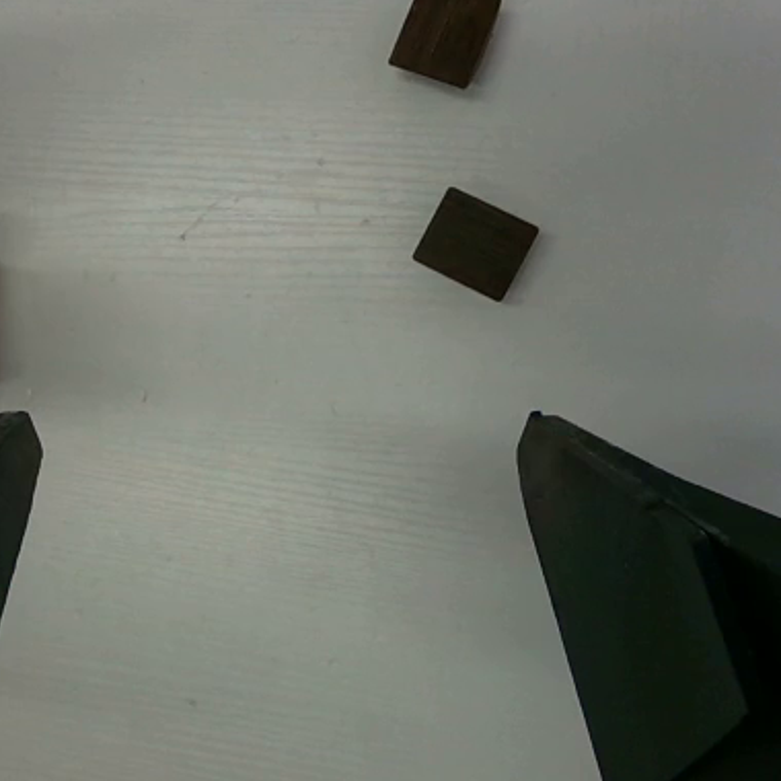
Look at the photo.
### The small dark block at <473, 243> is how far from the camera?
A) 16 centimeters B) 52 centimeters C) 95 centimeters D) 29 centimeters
D

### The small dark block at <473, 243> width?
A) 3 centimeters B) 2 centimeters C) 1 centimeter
A

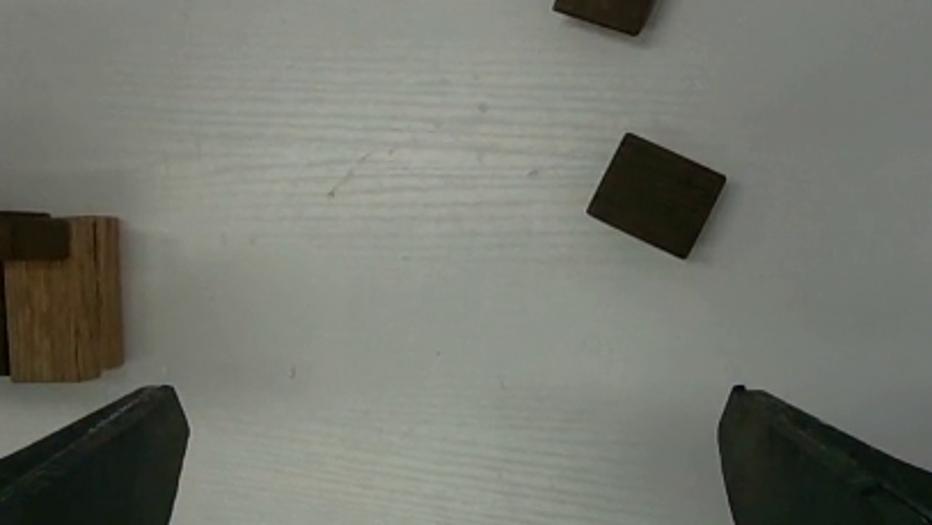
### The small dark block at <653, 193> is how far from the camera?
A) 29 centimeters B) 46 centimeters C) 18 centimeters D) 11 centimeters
A

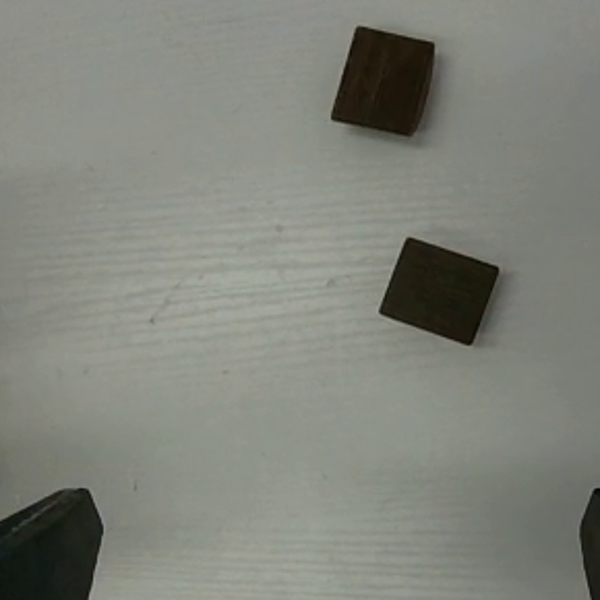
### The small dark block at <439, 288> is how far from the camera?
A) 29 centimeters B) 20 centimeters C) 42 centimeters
A

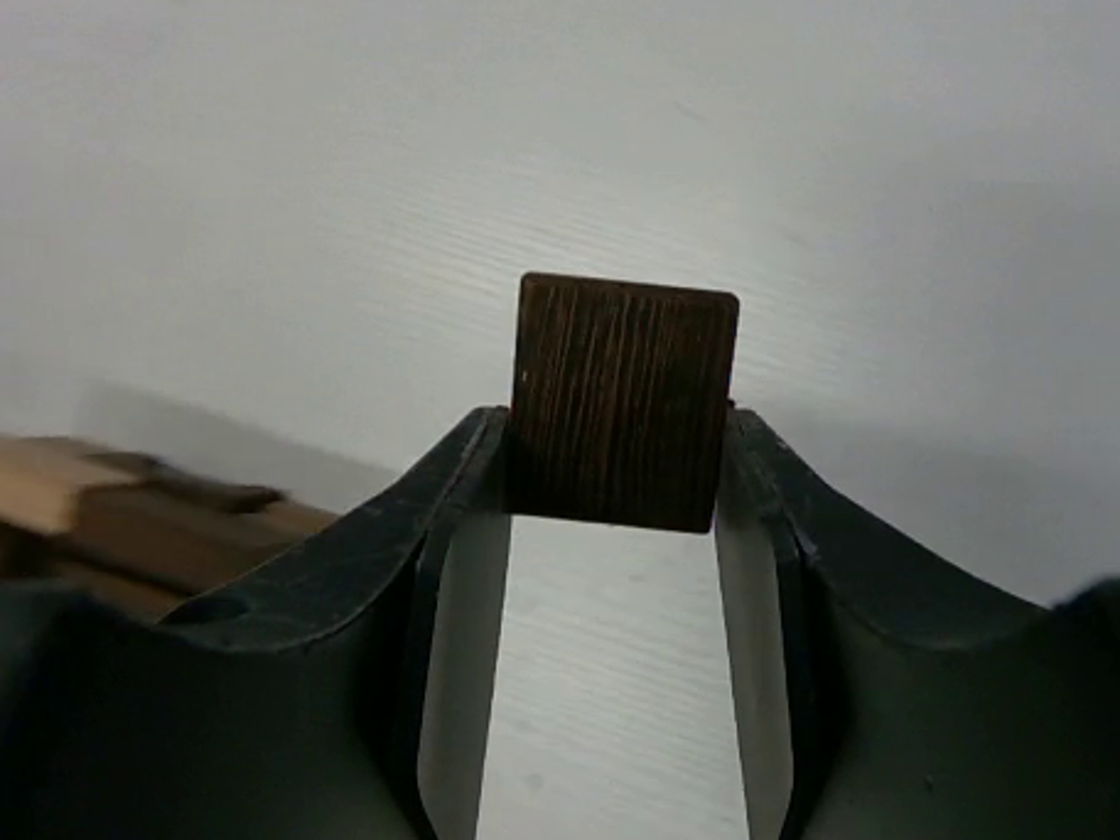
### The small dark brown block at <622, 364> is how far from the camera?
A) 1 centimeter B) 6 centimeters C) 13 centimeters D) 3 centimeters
C

